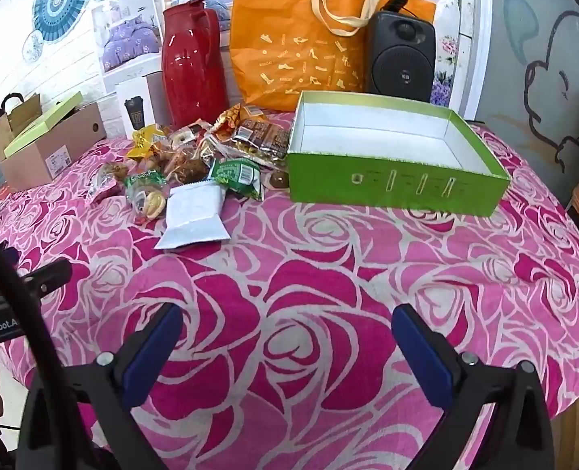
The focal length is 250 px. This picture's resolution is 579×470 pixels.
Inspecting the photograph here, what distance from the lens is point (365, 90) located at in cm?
38.8

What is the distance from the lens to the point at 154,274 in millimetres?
214

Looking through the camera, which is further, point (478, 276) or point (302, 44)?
point (302, 44)

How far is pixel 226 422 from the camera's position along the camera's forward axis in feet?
0.419

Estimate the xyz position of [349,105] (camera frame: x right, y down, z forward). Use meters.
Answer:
(0.102, -0.219, 0.374)

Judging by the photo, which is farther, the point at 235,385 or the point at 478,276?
the point at 478,276

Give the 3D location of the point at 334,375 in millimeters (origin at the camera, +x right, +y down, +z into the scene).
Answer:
(32, 98, 152)

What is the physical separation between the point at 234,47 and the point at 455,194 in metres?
0.430

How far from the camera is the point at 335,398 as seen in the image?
0.140m

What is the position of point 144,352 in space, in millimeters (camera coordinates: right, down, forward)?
(-50, 41, 69)

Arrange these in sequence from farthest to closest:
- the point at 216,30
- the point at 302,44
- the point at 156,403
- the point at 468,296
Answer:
the point at 302,44 → the point at 216,30 → the point at 468,296 → the point at 156,403

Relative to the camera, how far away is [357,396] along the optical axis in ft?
0.457

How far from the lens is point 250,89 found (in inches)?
16.05

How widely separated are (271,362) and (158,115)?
560mm

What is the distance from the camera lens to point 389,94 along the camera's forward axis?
35.9 cm

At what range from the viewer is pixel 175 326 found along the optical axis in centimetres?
9.6

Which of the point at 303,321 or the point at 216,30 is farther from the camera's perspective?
the point at 216,30

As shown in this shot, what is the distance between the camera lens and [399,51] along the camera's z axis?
302 mm

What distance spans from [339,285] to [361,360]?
0.221 feet

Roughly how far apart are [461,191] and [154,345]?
0.310 meters

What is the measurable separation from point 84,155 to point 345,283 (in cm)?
67.0

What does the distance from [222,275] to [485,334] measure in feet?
0.785

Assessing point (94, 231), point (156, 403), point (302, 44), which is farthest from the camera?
point (302, 44)
